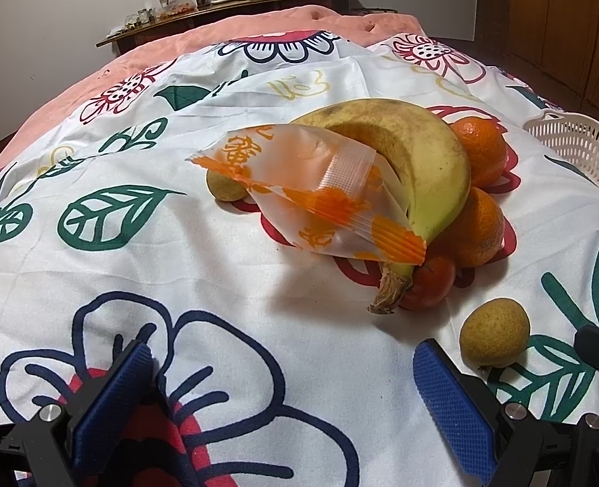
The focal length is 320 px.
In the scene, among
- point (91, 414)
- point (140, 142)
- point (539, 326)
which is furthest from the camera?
point (140, 142)

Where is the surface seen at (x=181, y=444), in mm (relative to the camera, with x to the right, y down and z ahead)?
(-36, 62, 82)

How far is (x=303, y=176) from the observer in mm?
107

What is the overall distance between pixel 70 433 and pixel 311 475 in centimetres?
6.6

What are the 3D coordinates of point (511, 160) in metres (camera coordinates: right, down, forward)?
(0.133, -0.053, 0.167)

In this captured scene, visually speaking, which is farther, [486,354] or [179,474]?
[486,354]

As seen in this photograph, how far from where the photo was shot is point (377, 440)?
0.084 m

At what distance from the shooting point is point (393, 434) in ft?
0.281

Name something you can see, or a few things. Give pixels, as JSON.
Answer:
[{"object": "small tan fruit", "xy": [224, 185]}]

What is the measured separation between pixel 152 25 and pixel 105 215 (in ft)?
7.880

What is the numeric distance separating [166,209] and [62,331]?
0.071 meters

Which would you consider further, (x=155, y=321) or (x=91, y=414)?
(x=155, y=321)

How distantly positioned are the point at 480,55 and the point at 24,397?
367.5 cm

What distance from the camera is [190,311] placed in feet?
0.360

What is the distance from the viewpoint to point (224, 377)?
0.095 meters

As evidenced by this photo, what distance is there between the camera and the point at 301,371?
0.324 feet

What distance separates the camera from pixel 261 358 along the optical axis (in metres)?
0.100

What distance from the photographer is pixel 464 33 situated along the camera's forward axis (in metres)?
2.557
